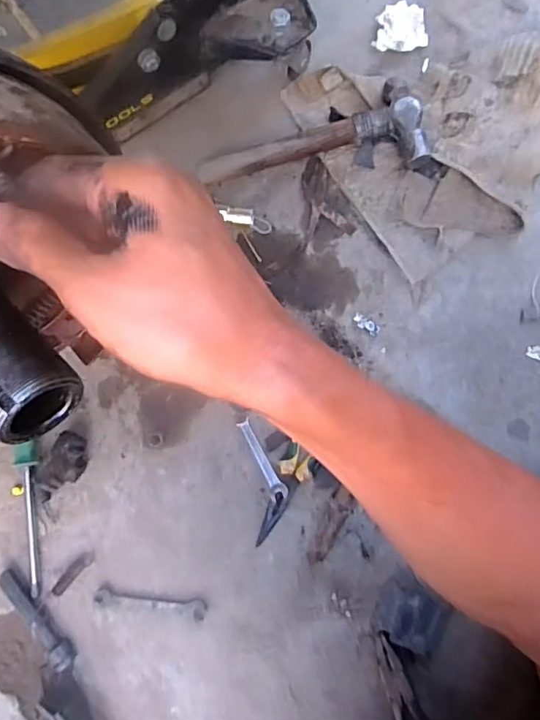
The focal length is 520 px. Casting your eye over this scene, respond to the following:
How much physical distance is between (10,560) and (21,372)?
535 mm

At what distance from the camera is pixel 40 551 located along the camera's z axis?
659 mm

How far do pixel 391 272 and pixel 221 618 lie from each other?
476 mm

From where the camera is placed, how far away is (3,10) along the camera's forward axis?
1.896 ft

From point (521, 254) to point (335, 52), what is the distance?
39.2 cm

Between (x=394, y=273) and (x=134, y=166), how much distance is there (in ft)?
1.719

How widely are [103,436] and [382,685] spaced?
1.456ft

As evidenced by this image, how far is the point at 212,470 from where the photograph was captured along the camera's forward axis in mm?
655

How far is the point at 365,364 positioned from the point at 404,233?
0.181m

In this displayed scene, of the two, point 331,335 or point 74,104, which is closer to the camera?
point 74,104

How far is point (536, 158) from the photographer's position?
0.660m

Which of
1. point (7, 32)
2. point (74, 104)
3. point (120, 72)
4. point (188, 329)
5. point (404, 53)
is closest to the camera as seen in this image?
point (188, 329)

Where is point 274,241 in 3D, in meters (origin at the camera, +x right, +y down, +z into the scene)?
(0.007, -0.160, 0.704)

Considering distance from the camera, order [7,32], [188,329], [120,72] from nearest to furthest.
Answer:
[188,329] < [7,32] < [120,72]

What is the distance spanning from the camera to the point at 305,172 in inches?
28.14

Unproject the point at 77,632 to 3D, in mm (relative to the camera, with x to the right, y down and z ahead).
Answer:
(-225, 322, 645)

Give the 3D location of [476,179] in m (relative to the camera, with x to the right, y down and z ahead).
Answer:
(0.265, -0.231, 0.644)

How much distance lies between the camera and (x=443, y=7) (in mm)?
749

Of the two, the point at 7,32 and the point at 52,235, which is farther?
the point at 7,32

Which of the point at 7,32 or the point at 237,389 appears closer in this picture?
the point at 237,389

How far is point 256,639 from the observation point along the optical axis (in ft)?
2.046

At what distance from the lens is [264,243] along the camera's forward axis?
70.5cm

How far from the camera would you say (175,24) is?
61.9cm
